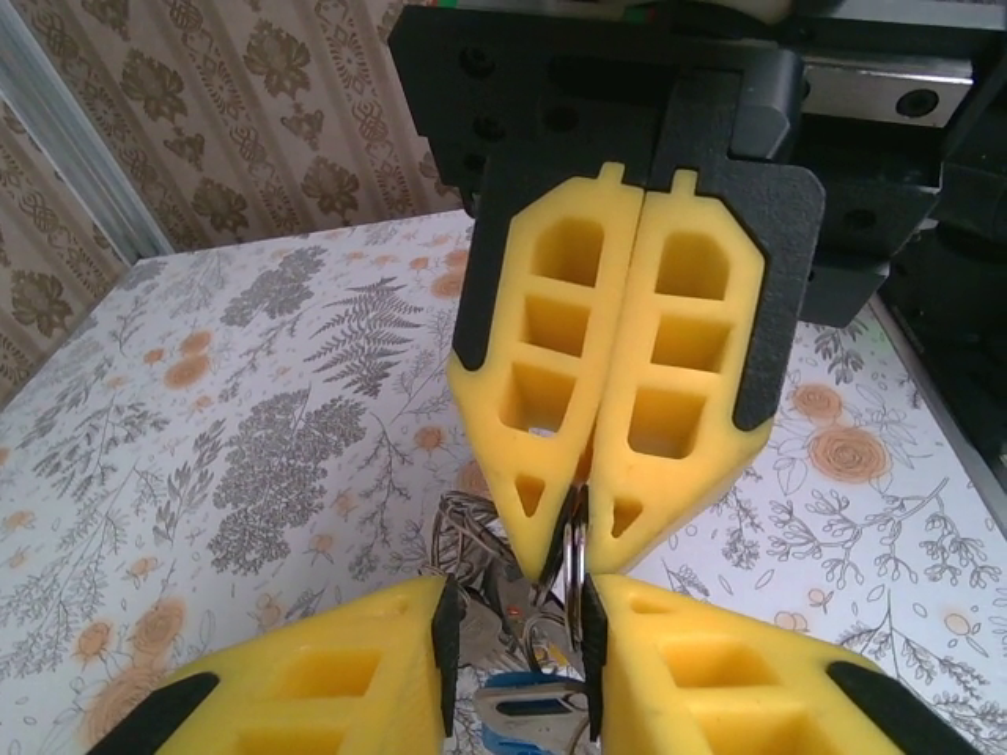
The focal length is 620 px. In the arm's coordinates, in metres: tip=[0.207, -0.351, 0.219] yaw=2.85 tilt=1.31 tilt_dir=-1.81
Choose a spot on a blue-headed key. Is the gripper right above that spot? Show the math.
Blue-headed key: at (527, 710)
Going straight down, the gripper lands at: (552, 676)
Error right in the image ≈ -0.007 m
Error up in the image ≈ -0.001 m
Image right, in the arm's axes = (cos(yaw), sin(yaw)) = (cos(2.85), sin(2.85)) = (-0.958, 0.287)
Image up, in the arm's axes = (-sin(yaw), cos(yaw)) = (-0.287, -0.958)
Move = error right * image right + error up * image up = -0.007 * (-0.958, 0.287) + (-0.001) * (-0.287, -0.958) = (0.007, -0.001) m
Goal = tip + move = (0.207, -0.351) + (0.007, -0.001) = (0.214, -0.352) m
Distance to move = sqrt(0.007^2 + (-0.001)^2) = 0.007 m
Lined up (within 0.02 m)? 0.007 < 0.02, so yes
